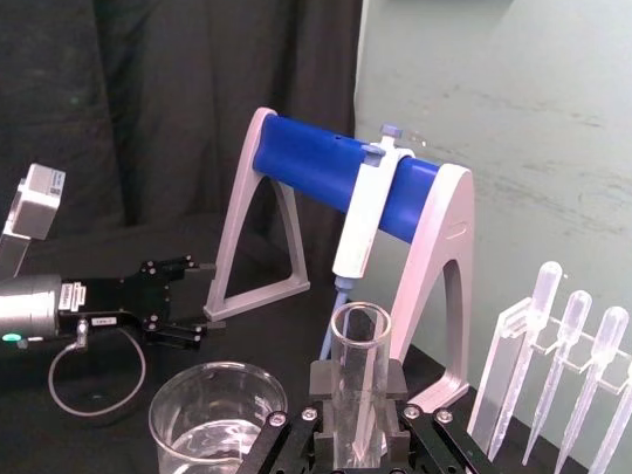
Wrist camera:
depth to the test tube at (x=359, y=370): 133 millimeters
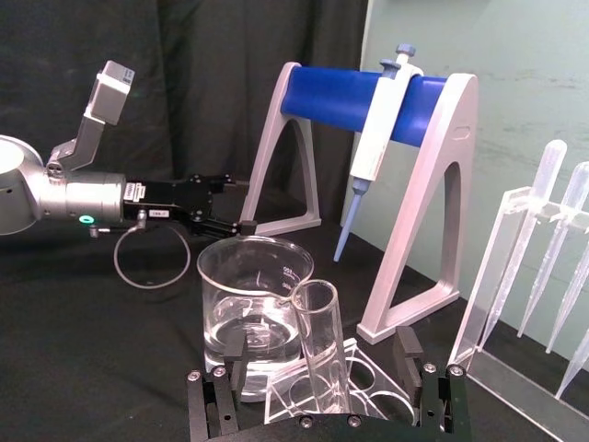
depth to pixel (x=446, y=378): 135 millimeters
